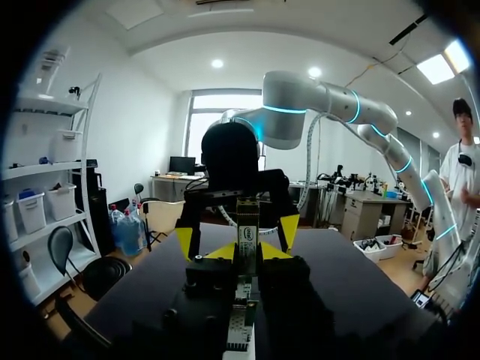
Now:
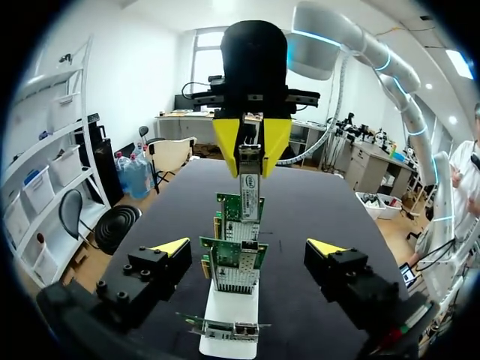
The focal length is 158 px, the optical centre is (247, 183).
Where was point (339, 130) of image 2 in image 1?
[330, 185]
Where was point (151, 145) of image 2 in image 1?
[146, 203]
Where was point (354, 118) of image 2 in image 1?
[343, 170]
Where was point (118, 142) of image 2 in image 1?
[112, 194]
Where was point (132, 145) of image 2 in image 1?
[126, 200]
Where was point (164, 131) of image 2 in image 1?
[159, 192]
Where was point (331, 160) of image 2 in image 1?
[325, 215]
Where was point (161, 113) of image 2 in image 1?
[157, 173]
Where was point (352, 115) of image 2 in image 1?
[340, 166]
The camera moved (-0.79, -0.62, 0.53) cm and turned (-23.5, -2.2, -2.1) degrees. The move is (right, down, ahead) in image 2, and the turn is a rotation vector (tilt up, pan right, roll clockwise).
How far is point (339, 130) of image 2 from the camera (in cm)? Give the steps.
Same point in image 1: (330, 185)
Lens distortion: too large to triangulate
Depth by eye ~ 207.0 cm
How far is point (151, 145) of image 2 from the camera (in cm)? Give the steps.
Same point in image 1: (146, 203)
Lens distortion: too large to triangulate
Depth by eye ~ 112.6 cm
